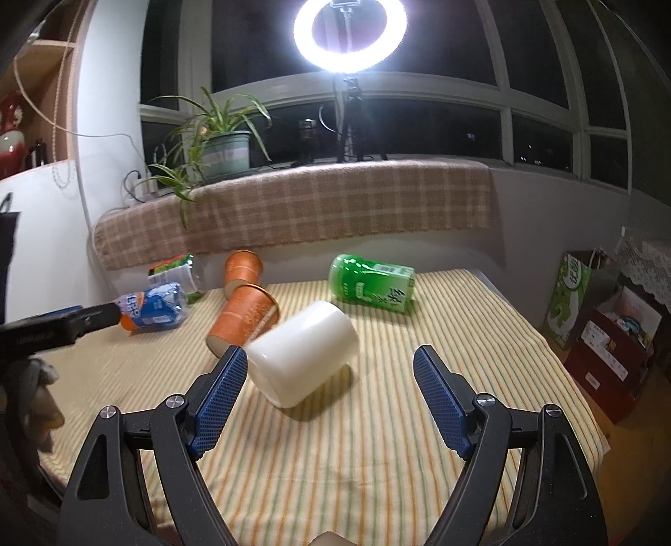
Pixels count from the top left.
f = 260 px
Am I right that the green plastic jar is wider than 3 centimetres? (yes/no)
yes
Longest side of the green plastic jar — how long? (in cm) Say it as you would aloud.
twelve centimetres
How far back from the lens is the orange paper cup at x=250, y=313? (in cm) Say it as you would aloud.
twenty-nine centimetres
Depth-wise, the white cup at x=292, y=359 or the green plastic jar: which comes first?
the white cup
